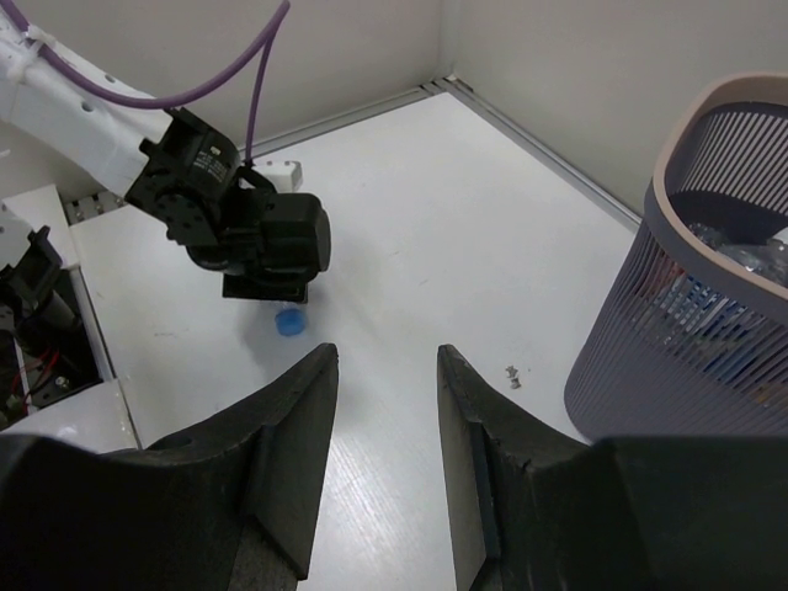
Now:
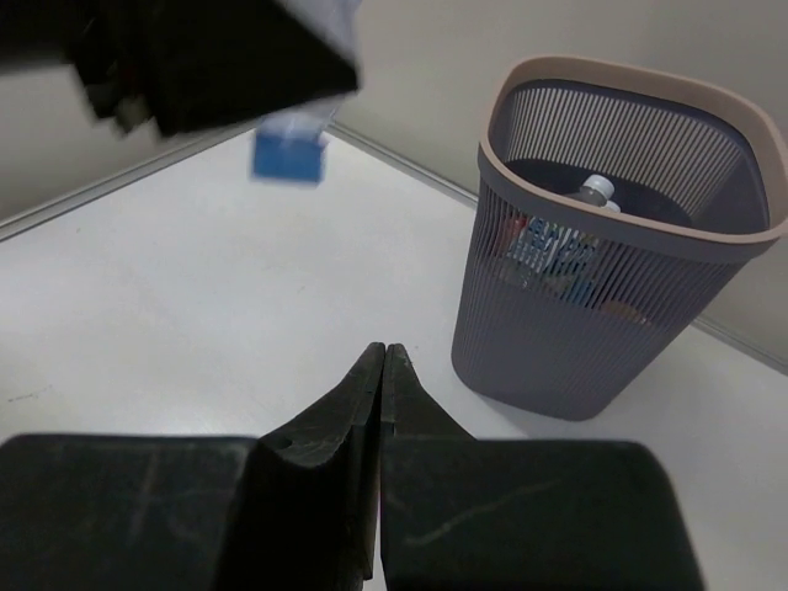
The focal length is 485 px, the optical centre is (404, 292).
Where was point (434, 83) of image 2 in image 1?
[611, 80]
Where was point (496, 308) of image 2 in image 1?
[627, 361]
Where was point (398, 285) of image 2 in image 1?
[523, 296]
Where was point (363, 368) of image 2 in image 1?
on the gripper
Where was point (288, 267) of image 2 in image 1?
[416, 256]
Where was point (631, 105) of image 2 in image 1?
out of view
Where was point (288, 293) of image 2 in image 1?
[410, 283]
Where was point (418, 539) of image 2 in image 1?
on the gripper
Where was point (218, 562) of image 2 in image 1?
on the gripper
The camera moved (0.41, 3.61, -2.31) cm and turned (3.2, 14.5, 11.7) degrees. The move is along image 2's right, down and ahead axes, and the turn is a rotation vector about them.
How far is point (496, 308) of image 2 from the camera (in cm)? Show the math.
Match in image 1: (627, 361)
Lens distortion: small
With the camera's turn undone = (627, 361) rotated by (-3.2, -14.5, -11.7) degrees = (504, 351)
Disparity in y = 351 - 308 = 43 px
Pixels from centre = 351 - 292 = 59 px
Depth = (focal length · move down - pixels from centre · move ahead) / disparity = (485 · 3.61 - 59 · (-2.31)) / 43 = (1750.85 - (-136.29)) / 43 = 1887.14 / 43 = 43.9 cm
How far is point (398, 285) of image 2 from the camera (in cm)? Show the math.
Match in image 1: (523, 296)
Lens distortion: small
With the camera's turn undone = (523, 296) rotated by (-3.2, -14.5, -11.7) degrees = (400, 311)
Disparity in y = 311 - 285 = 26 px
Pixels from centre = 311 - 292 = 19 px
Depth = (focal length · move down - pixels from centre · move ahead) / disparity = (485 · 3.61 - 19 · (-2.31)) / 26 = (1750.85 - (-43.89)) / 26 = 1794.74 / 26 = 69.0 cm
